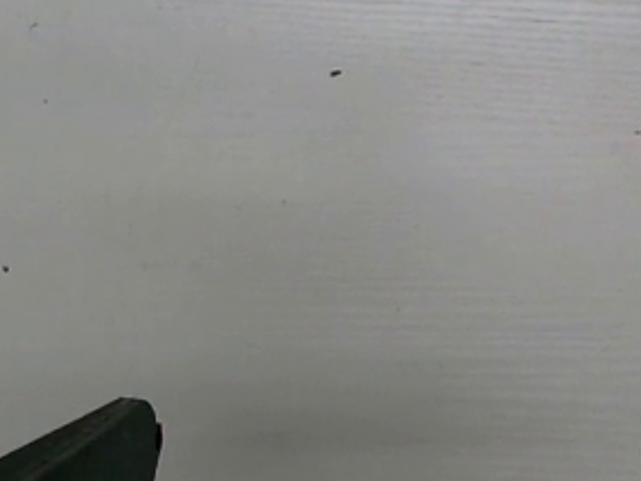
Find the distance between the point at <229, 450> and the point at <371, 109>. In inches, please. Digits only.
5
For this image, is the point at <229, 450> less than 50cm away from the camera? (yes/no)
yes
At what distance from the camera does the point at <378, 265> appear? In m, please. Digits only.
0.32
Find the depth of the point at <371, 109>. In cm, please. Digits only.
32
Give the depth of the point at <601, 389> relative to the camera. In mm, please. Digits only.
323
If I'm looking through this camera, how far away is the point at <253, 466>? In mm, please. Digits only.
333
